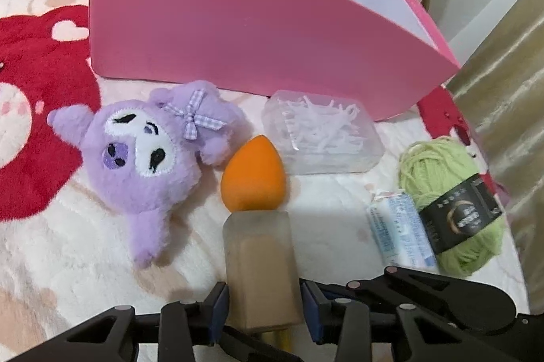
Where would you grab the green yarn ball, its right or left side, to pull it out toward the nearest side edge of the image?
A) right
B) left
A)
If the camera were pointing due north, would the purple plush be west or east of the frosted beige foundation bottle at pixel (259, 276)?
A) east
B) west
B)
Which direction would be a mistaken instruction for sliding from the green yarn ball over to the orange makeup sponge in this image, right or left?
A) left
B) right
B)
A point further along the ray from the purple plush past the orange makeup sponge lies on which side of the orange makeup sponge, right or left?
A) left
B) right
B)
